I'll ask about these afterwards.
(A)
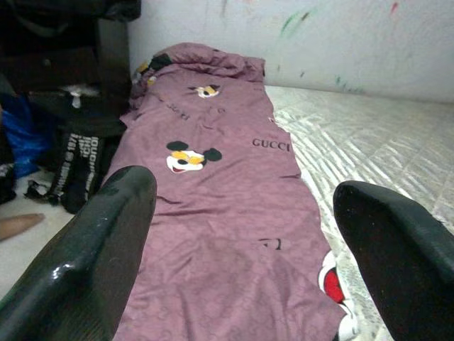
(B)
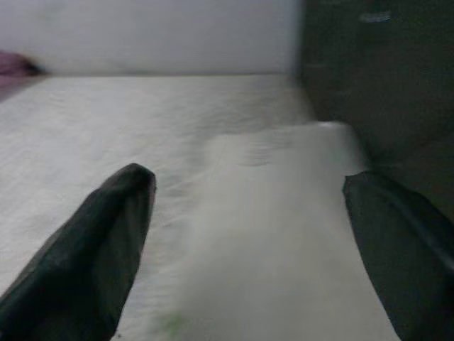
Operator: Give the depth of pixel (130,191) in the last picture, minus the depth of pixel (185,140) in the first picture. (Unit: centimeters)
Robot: -66.9
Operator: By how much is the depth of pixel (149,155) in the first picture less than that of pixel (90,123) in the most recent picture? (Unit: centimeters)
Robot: 26.8
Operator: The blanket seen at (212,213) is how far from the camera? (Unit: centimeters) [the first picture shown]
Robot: 52.0
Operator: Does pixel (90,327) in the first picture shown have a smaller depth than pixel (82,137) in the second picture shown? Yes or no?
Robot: yes
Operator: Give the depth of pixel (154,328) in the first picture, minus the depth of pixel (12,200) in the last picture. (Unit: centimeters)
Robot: -35.5
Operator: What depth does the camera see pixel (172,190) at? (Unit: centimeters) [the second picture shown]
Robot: 68.2
